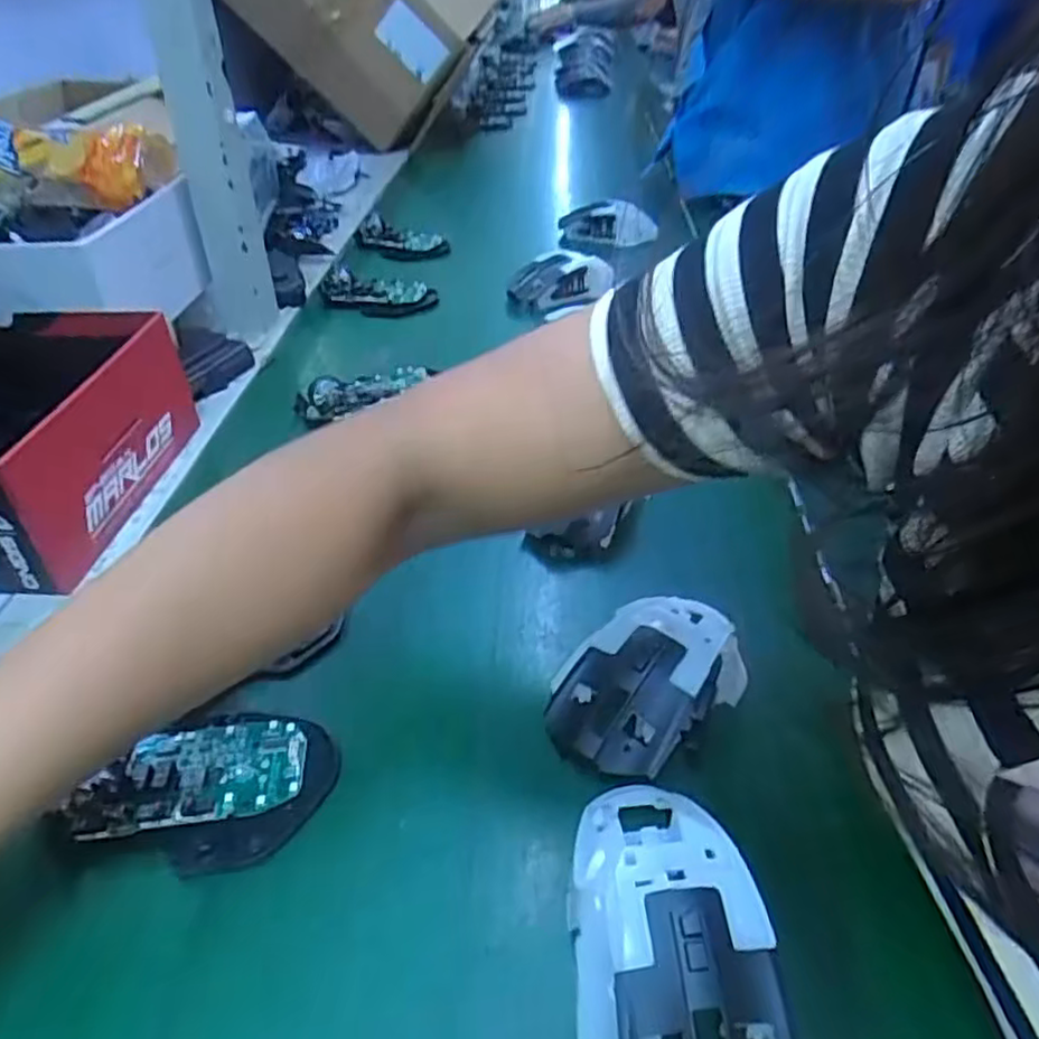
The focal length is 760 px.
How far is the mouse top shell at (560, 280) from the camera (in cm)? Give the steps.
Opposite edges: (509, 306), (610, 265)
True size: about 10.3 cm
Size in pixels = sqrt((610 - 509)^2 + (306 - 265)^2) = 109 px
Distance = focal length * true size / size in pixels = 760 * 10.3 / 109 = 71.8 cm
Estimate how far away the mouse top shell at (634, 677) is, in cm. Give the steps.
Opposite edges: (561, 755), (720, 612)
True size: about 9.9 cm
Size in pixels = sqrt((720 - 561)^2 + (755 - 612)^2) = 214 px
Distance = focal length * true size / size in pixels = 760 * 9.9 / 214 = 35.2 cm
